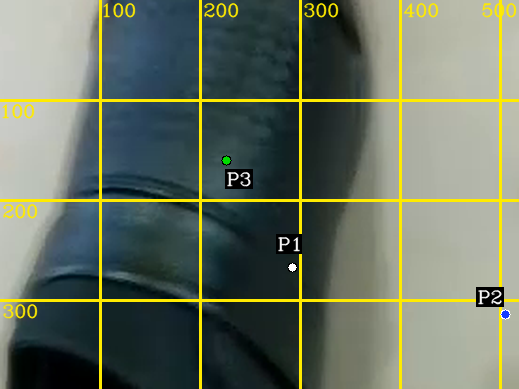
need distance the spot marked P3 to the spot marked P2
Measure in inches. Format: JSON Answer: {"value_in": 3.8}
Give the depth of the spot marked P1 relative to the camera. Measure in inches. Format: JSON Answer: {"value_in": 6.1}
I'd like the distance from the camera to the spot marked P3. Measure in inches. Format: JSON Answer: {"value_in": 6.0}
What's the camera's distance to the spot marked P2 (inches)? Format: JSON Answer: {"value_in": 7.4}
